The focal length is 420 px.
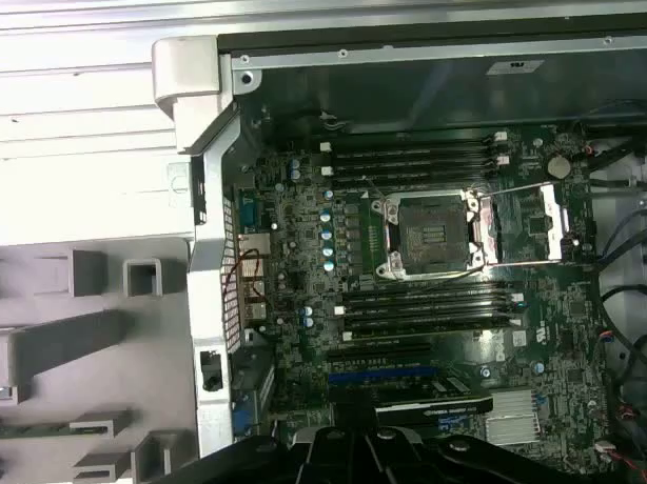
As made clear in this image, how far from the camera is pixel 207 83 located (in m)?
0.210

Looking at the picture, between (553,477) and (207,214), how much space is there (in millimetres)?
186

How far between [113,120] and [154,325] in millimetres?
190

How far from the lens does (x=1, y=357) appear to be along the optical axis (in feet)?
0.740

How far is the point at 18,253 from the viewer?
14.47 inches

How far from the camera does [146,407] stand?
362 mm

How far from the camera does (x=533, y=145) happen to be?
0.364 metres

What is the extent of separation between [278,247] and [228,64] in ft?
0.571

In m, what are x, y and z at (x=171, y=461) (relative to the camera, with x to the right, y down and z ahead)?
(-0.121, 0.175, 0.328)

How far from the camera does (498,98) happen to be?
0.303 metres

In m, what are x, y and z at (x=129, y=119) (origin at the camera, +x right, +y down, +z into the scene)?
(-0.177, -0.112, 0.380)

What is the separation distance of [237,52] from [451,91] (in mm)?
148

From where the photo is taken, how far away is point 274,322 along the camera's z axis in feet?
1.157

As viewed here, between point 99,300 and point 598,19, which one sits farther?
point 99,300

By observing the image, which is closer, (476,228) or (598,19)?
(598,19)

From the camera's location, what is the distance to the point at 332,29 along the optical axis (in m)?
0.211

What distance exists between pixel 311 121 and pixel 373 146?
0.211ft

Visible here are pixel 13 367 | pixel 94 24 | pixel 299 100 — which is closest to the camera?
pixel 13 367

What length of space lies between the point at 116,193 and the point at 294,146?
0.167 m

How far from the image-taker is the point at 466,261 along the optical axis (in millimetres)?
356

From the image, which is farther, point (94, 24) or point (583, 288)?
point (94, 24)

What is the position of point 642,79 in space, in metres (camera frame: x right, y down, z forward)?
(0.215, -0.110, 0.276)

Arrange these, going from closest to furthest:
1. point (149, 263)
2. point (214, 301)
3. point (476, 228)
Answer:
1. point (214, 301)
2. point (149, 263)
3. point (476, 228)
